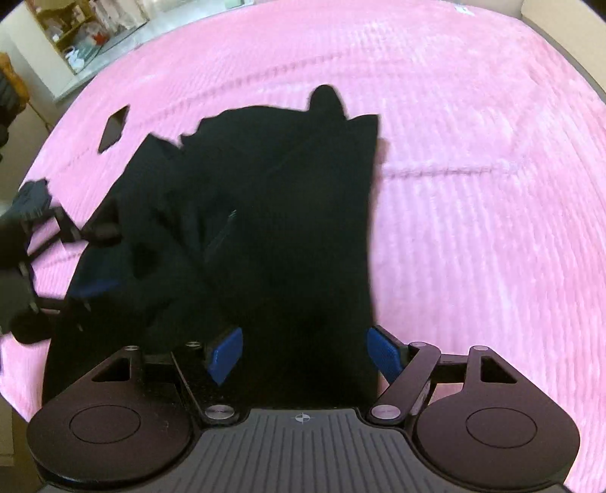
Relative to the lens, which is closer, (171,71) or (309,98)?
(309,98)

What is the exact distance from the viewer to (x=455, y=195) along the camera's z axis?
0.861ft

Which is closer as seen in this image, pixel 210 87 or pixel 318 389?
pixel 318 389

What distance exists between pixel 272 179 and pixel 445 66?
37.2cm

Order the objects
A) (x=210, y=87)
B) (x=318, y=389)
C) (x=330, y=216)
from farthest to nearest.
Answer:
(x=210, y=87), (x=330, y=216), (x=318, y=389)

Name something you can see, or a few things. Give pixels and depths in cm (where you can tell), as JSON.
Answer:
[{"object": "pink bedspread", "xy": [474, 190], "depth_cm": 26.0}, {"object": "black garment", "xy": [265, 227]}]

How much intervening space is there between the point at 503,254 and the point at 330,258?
175 mm

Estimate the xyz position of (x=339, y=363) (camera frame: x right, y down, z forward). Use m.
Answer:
(0.023, 0.068, 0.183)

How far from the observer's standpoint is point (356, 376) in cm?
17.8

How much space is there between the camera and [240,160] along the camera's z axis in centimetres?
30.7

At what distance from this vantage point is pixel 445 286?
0.232 m

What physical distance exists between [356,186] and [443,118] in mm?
174

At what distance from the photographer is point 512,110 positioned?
29.5 centimetres

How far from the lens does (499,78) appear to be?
325 millimetres

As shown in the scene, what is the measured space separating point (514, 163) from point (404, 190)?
163 millimetres

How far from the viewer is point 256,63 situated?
1.409 ft

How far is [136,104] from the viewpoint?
1.575 ft

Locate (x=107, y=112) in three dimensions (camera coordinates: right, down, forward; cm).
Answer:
(-50.7, -38.4, 51.6)
